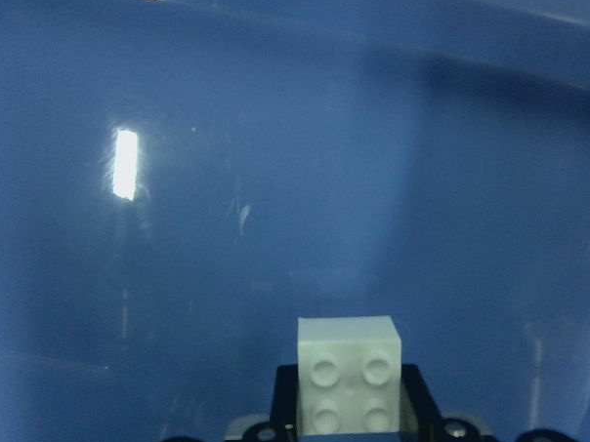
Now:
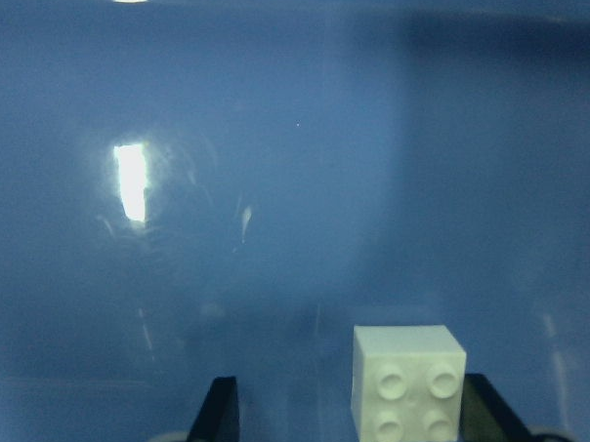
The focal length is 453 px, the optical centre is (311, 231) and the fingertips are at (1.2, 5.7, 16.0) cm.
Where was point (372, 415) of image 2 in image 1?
[309, 402]
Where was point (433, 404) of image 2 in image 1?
[369, 392]
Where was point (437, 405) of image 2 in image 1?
[373, 393]
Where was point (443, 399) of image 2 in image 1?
[378, 386]
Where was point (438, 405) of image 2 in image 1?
[374, 393]
